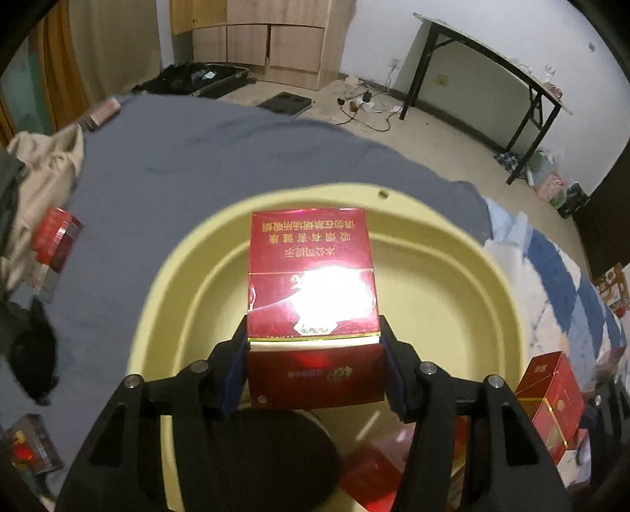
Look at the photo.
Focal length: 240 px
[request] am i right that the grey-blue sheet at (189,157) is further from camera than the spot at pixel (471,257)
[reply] yep
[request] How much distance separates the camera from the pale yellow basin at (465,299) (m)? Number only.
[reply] 0.15
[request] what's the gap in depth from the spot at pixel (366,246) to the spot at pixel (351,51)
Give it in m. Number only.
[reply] 1.19
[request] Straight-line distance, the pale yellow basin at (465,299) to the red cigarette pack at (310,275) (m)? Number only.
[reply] 0.12
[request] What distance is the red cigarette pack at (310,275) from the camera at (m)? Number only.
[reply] 0.11
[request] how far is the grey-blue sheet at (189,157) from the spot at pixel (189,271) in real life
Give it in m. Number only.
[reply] 0.14
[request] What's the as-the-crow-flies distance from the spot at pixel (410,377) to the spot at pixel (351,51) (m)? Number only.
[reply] 2.01
